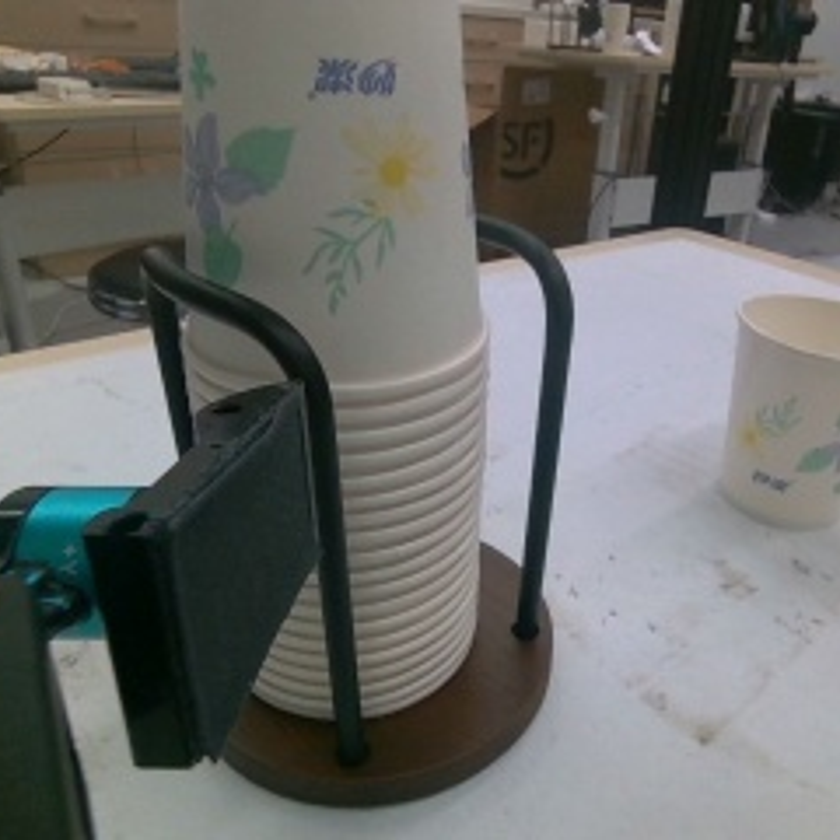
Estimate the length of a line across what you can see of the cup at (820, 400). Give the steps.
Real size ≈ 9.8 cm
Edge pixels: (806, 526), (832, 303)
Apparent size = sqrt((832 - 806)^2 + (526 - 303)^2) = 225 px
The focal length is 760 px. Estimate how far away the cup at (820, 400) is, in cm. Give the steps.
Distance from the camera = focal length * real size / apparent size = 760 * 9.8 / 225 = 33.1 cm
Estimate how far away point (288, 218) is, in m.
0.142
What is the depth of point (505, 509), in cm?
31.4
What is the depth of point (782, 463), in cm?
30.4
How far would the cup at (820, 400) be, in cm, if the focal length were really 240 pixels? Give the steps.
Distance from the camera = focal length * real size / apparent size = 240 * 9.8 / 225 = 10.5 cm
